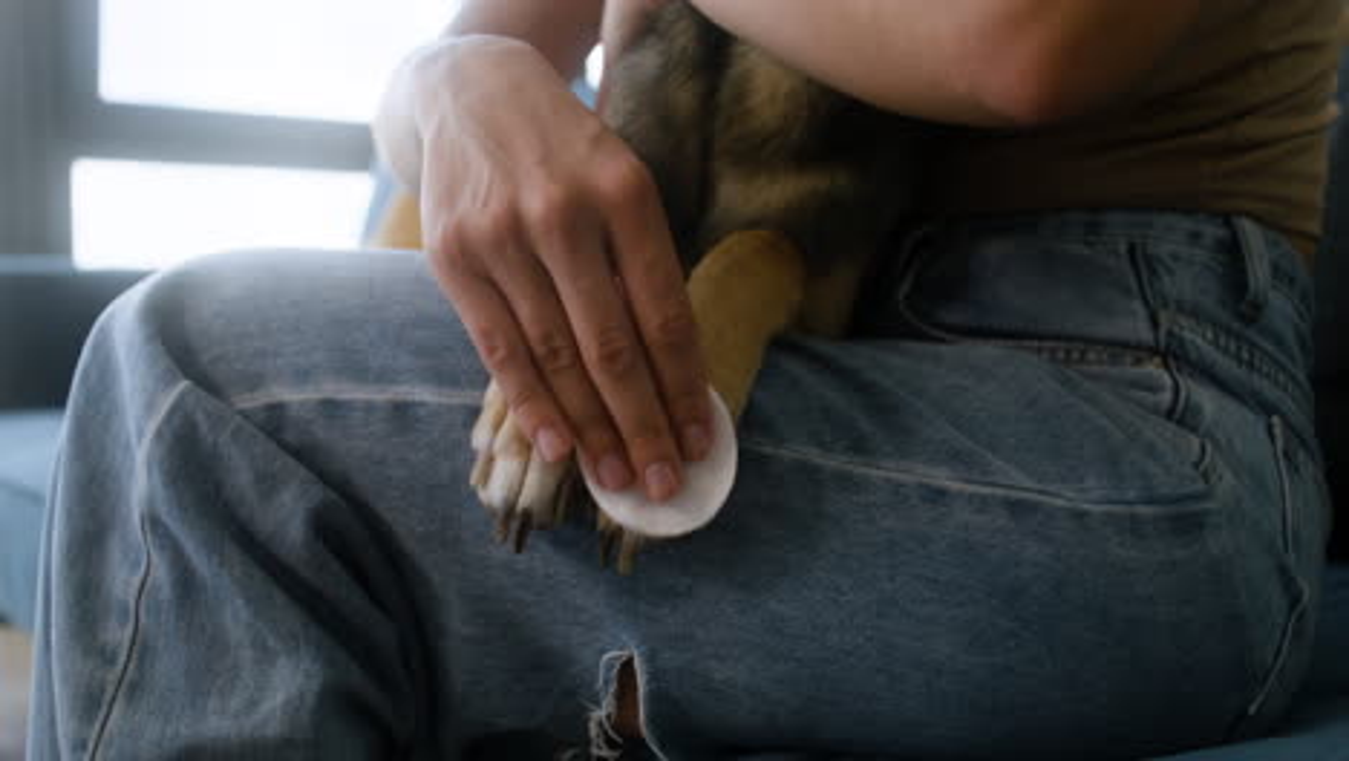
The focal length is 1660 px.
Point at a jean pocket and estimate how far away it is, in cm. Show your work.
Pixel: (1289, 583)
Edges: (1263, 733), (1304, 445)
Size in the image = sqrt((1304 - 1263)**2 + (733 - 445)**2) = 291 px
Actual size ~ 13.4 cm
Depth = focal length * actual size / size in the image = 1660 * 13.4 / 291 = 76.4 cm
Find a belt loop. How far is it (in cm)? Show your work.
Pixel: (1252, 266)
Edges: (1246, 217), (1258, 318)
Size in the image = sqrt((1258 - 1246)**2 + (318 - 217)**2) = 102 px
Actual size ~ 4.8 cm
Depth = focal length * actual size / size in the image = 1660 * 4.8 / 102 = 78.1 cm
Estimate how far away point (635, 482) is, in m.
0.666
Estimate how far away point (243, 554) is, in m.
0.648
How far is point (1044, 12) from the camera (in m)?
0.630
